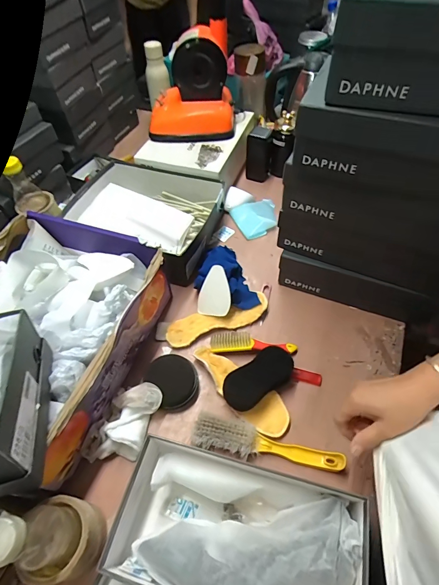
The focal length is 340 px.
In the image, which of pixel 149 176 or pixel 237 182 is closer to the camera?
pixel 149 176

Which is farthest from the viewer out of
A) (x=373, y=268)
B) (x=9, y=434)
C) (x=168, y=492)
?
(x=373, y=268)

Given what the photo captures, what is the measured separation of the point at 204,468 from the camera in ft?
1.545

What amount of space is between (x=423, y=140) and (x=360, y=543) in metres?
0.477

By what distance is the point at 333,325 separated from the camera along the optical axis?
0.671m

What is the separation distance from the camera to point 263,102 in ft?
3.105

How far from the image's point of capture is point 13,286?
554 mm

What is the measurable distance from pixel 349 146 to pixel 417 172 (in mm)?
92

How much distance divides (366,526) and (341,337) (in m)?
0.317

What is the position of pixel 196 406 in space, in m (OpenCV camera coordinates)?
(-0.038, 0.193, 0.574)

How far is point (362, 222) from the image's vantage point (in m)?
0.518

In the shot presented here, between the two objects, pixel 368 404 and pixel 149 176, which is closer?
pixel 368 404

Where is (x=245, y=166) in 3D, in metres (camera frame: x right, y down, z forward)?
(0.069, -0.334, 0.896)

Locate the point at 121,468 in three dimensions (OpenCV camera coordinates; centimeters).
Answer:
(-15.5, 27.9, 53.6)

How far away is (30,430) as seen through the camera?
0.373m

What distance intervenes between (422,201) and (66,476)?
629mm

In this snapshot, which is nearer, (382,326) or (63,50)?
(382,326)

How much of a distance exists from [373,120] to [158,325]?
1.604 ft

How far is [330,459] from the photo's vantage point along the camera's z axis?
0.511 m

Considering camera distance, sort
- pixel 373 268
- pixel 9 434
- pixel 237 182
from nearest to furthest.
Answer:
pixel 9 434 < pixel 373 268 < pixel 237 182

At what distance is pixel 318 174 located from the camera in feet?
1.585

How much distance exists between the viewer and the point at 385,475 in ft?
1.271

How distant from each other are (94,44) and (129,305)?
28.42 inches
